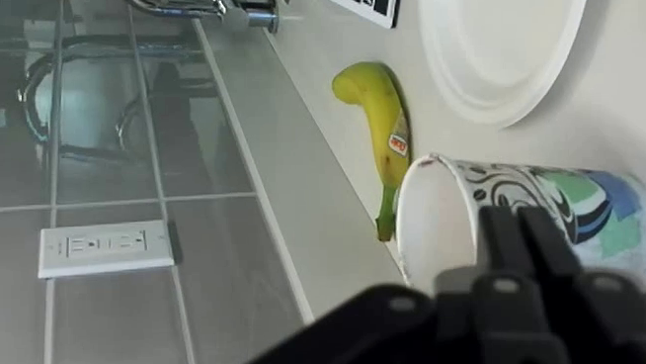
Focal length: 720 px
Q: Which is at a greater distance from the camera, the patterned paper cup @ (593, 213) or the banana @ (382, 114)?
A: the banana
Q: how far away is the spot at (471, 321) from the camera in this shot
A rough figure will do.
A: 0.12 m
Q: So how far is the patterned paper cup @ (593, 213) from the banana @ (382, 114)? A rough figure will do.
A: 0.32 m
Q: Depth ordering question: the spot at (522, 274) in front of the spot at (37, 309) relative to the camera?
A: yep
